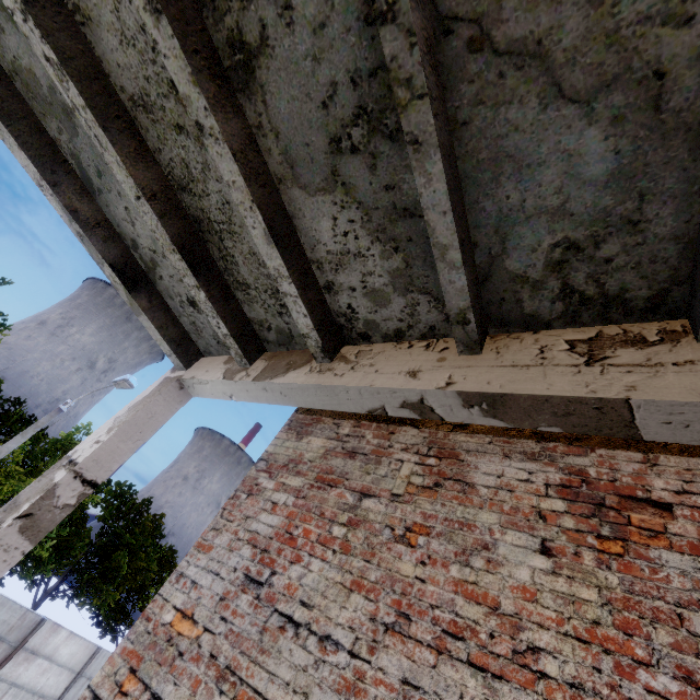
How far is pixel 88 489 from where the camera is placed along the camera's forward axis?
129 inches

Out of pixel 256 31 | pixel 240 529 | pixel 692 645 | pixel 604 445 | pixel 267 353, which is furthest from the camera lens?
pixel 267 353

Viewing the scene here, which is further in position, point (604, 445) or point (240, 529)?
point (240, 529)

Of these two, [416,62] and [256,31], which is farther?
[256,31]

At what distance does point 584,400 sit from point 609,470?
75 centimetres

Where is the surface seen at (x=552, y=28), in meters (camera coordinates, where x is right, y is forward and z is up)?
(0.93, 1.60, 1.47)

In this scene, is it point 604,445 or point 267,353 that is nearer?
point 604,445

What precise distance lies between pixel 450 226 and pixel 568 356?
108 centimetres

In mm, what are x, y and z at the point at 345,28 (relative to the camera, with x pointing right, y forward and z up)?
(-26, 1883, 1727)

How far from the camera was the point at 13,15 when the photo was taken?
2.24 meters

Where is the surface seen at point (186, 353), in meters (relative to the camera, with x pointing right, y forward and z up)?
(-1.93, 4.13, -0.05)

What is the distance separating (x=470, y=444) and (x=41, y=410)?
276 ft

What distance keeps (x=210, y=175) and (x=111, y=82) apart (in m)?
0.91

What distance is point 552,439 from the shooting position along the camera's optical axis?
2.59 m

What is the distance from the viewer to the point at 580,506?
2154mm

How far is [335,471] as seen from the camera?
121 inches

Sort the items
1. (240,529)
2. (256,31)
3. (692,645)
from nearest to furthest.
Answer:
(692,645) → (256,31) → (240,529)

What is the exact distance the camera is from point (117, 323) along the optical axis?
76000mm

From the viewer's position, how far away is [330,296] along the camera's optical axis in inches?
119

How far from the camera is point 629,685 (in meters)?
1.51

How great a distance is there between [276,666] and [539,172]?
10.5 ft

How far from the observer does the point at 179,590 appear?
2.66 m

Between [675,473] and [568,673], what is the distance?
4.34ft
